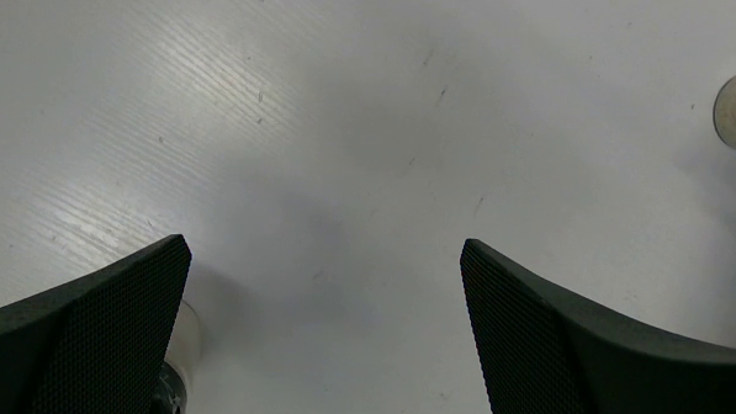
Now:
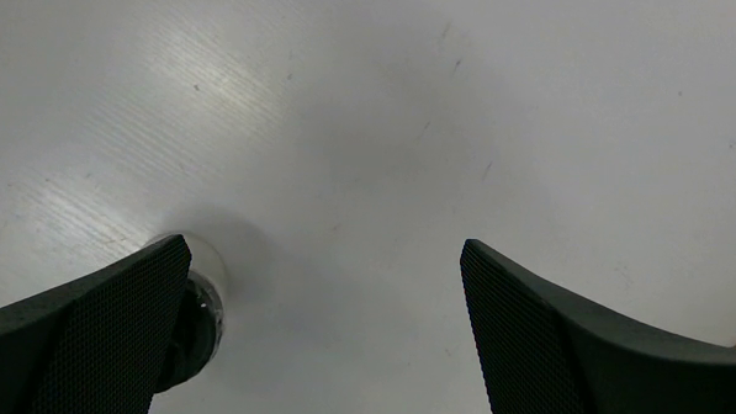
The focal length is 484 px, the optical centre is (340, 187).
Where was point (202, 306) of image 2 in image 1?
[157, 398]
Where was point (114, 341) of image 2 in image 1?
on the gripper
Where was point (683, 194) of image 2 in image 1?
[699, 214]
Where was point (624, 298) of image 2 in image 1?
hidden
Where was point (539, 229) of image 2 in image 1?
[539, 263]
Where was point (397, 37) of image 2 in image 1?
[375, 70]
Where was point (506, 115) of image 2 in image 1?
[498, 144]
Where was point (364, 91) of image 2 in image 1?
[341, 131]
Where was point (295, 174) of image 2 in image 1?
[271, 223]
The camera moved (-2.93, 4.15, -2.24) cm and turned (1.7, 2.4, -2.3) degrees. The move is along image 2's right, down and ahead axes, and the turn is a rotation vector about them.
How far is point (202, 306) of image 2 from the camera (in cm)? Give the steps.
In image 1: (157, 398)
Lens distortion: small
Corrected for the turn = (157, 398) rotated by (-1.7, -2.4, 2.3) degrees = (122, 411)
Parallax in y = 411 - 306 = 105 px
Pixels from centre = 411 - 187 = 224 px
Depth = (focal length × move down - pixels from centre × move ahead) / parallax = (484 × 4.15 - 224 × (-2.24)) / 105 = (2008.6 - (-501.76)) / 105 = 2510.36 / 105 = 23.9 cm
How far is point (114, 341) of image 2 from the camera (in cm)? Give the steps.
In image 1: it moves with the camera, so can't triangulate
Depth by eye ≈ 10.2 cm
